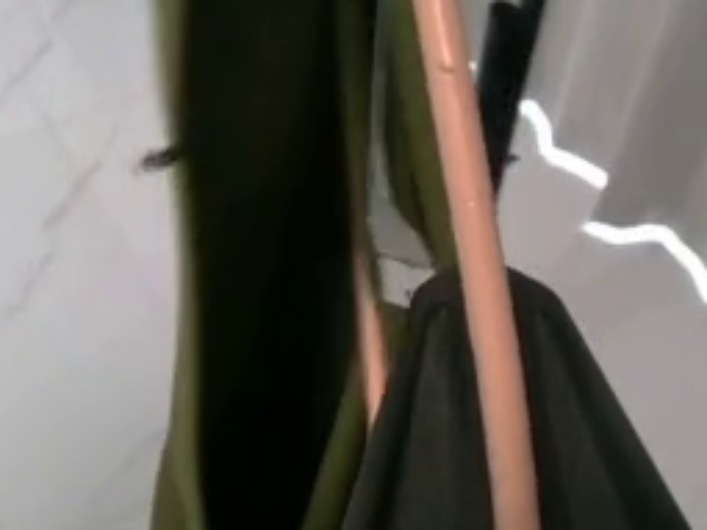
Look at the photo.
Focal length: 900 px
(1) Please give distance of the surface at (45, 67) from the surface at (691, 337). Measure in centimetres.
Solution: 127 cm.
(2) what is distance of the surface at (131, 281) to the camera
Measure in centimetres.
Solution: 143 cm.
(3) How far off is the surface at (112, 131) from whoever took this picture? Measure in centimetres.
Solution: 165 cm.
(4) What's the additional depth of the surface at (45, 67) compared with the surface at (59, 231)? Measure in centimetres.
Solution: 25 cm.
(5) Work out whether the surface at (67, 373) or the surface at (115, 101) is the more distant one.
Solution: The surface at (115, 101).
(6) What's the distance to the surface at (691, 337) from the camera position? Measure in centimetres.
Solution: 142 cm.
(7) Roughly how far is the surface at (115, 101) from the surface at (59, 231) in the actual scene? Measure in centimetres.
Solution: 33 cm.
